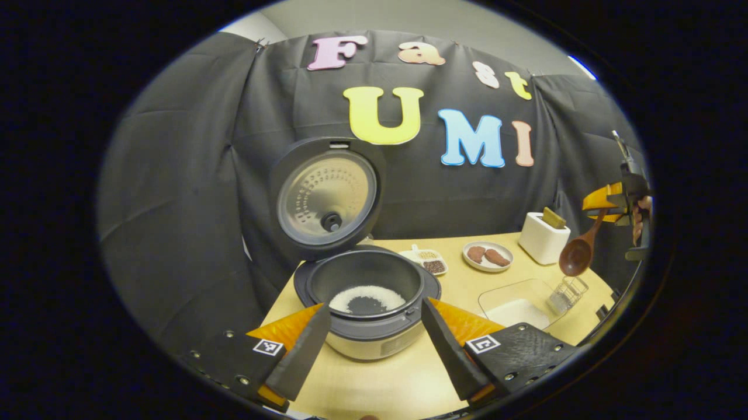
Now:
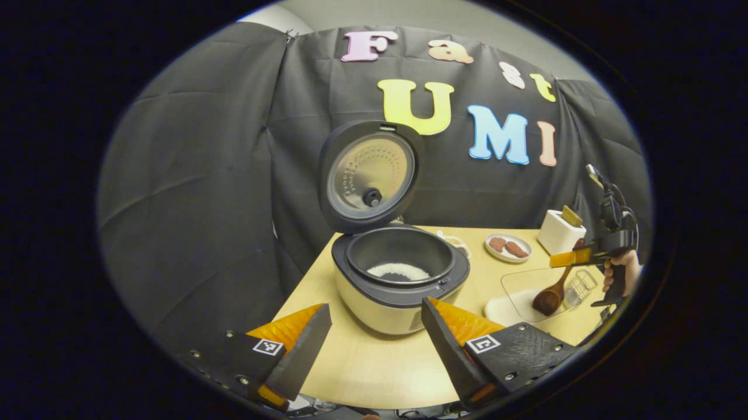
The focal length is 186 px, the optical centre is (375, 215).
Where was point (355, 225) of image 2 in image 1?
[315, 251]
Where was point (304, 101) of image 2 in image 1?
[268, 115]
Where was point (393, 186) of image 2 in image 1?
[354, 208]
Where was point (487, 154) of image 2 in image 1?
[460, 159]
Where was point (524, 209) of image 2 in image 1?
[502, 213]
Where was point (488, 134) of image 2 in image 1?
[460, 139]
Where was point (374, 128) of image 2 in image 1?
[324, 146]
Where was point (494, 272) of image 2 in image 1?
[473, 284]
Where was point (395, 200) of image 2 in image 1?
[359, 222]
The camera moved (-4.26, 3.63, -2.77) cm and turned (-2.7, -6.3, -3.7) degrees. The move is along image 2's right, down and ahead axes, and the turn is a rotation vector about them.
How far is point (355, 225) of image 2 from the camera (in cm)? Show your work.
Same point in image 1: (315, 251)
Lens distortion: too large to triangulate
Depth by eye ≈ 41.4 cm
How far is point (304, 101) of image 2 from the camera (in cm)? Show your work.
Same point in image 1: (268, 115)
Lens distortion: too large to triangulate
Depth by eye ≈ 65.8 cm
